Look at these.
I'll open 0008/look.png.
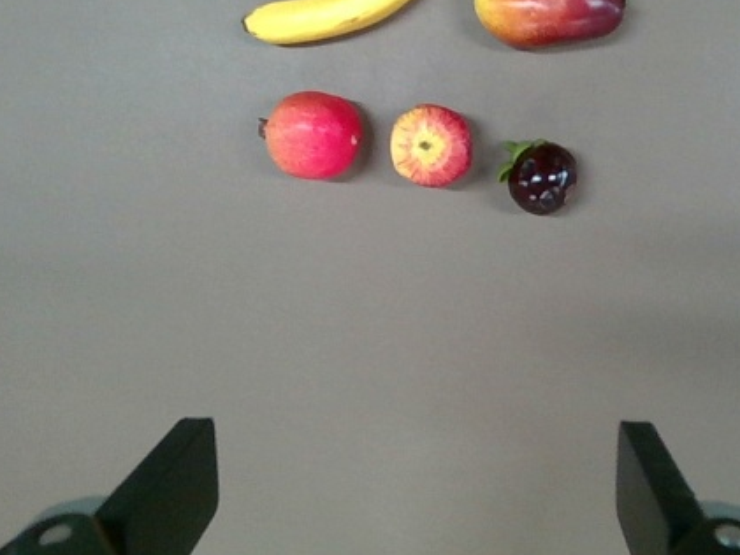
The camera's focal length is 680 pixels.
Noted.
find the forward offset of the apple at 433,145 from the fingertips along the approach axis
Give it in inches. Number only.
15.5
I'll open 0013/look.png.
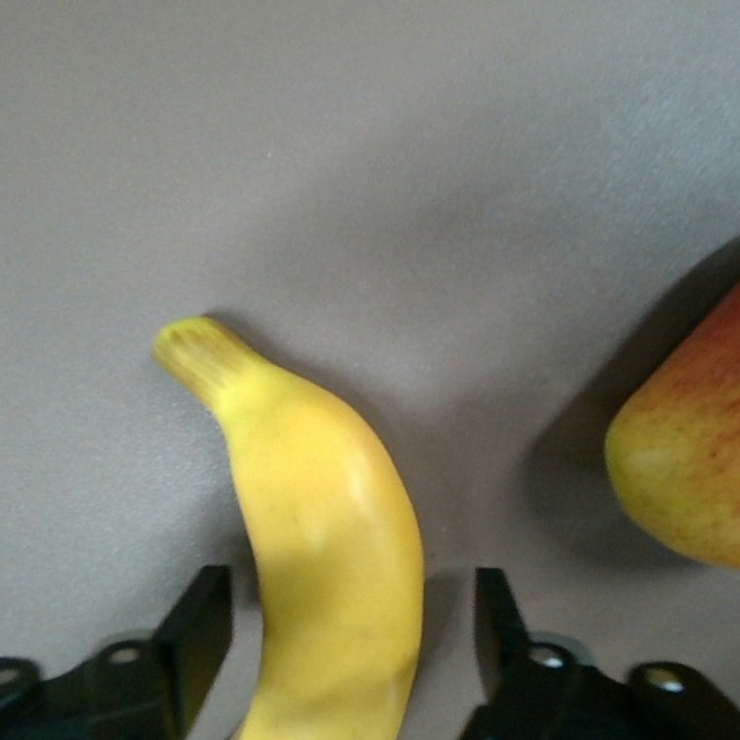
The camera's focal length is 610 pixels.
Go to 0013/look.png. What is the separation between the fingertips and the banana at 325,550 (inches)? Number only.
1.6
